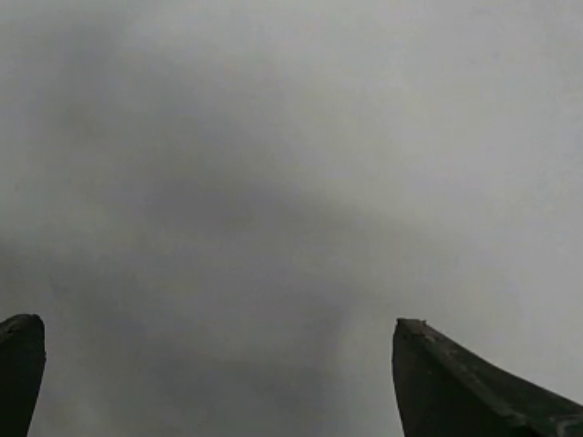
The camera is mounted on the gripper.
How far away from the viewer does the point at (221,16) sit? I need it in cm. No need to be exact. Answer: 16 centimeters
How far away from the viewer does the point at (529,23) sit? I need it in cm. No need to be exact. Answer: 17 centimeters
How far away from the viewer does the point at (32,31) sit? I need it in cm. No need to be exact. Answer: 15 centimeters
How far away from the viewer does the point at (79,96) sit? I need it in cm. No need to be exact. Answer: 16 centimeters
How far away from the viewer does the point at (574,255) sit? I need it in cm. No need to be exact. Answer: 19 centimeters
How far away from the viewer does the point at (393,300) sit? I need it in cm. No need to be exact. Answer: 18 centimeters
